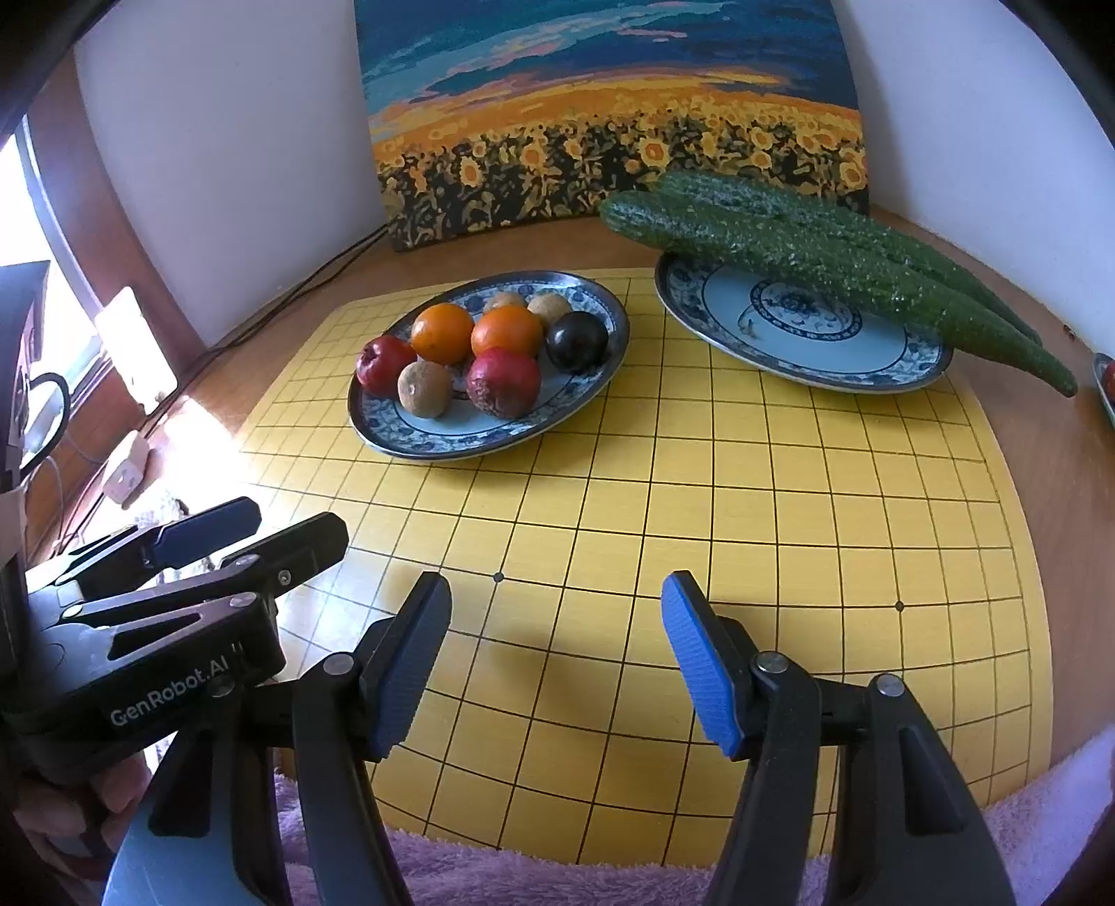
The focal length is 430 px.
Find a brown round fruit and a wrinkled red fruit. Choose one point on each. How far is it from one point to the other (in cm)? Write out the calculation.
Brown round fruit: at (424, 382), depth ≈ 18.0 cm
Wrinkled red fruit: at (505, 382), depth ≈ 16.5 cm
Difference in the image plane ≈ 3.9 cm
Depth difference = 18.0 - 16.5 = 1.5 cm
Total distance = √(difference in the image plane² + depth difference²) = √(3.9² + 1.5²) = 4.2 cm
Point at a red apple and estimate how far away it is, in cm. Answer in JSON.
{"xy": [385, 357], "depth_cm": 18.9}
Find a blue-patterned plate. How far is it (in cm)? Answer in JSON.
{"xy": [466, 432], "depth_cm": 18.6}
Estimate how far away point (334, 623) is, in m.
0.14
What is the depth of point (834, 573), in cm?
11.9
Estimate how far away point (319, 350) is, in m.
0.28
